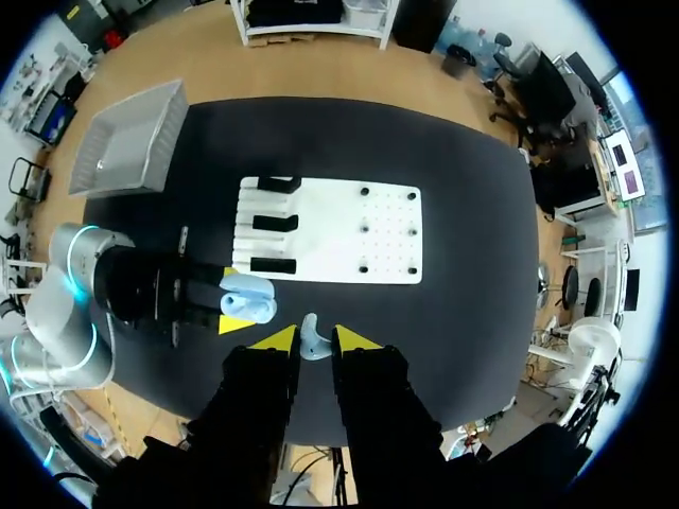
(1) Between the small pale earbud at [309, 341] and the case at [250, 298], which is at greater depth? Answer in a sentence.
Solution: Between the small pale earbud at [309, 341] and the case at [250, 298], the more distant from the lens is the case.
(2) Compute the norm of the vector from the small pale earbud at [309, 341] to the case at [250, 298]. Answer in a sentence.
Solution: A straight line from the small pale earbud at [309, 341] to the case at [250, 298] would be 4.2 inches long.
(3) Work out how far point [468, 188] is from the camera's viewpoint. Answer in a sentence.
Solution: Seen from the camera, point [468, 188] lies at a depth of 14.1 inches.
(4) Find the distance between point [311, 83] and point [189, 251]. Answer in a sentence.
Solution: The distance separating point [311, 83] and point [189, 251] is roughly 54.2 inches.
